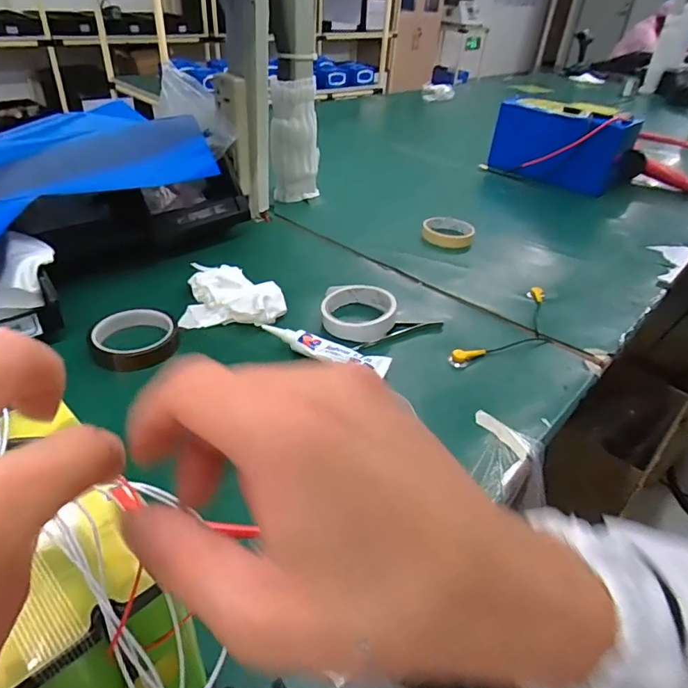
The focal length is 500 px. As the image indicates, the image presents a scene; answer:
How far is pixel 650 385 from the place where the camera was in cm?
105.2

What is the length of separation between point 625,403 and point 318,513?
1.144 m

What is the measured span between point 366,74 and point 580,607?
7.761ft

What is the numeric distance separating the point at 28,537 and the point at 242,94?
0.707 m

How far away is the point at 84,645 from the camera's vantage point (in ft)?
0.598

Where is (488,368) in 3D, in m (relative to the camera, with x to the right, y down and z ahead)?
(0.159, 0.027, 0.546)

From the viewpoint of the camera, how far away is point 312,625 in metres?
0.123

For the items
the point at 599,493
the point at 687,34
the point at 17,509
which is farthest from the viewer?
the point at 687,34

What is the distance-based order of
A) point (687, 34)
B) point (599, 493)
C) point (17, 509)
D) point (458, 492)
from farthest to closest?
point (687, 34) → point (599, 493) → point (458, 492) → point (17, 509)

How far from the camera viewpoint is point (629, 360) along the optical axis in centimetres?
106.2

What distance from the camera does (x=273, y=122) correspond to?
808 millimetres

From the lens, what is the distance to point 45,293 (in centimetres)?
53.4

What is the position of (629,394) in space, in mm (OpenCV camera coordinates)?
(621, 109, 1074)

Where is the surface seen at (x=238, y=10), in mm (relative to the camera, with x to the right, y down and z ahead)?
(-139, -439, 650)

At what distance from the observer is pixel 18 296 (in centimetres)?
52.8

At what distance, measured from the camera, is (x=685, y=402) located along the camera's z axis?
1.076m

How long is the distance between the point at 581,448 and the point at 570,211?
47.0 cm

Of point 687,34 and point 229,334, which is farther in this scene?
point 687,34

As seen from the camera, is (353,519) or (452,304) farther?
(452,304)

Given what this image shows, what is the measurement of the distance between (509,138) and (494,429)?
78.3 centimetres

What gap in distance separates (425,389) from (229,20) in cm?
55.7

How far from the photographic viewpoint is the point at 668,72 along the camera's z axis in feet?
5.579

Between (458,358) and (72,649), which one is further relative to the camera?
(458,358)
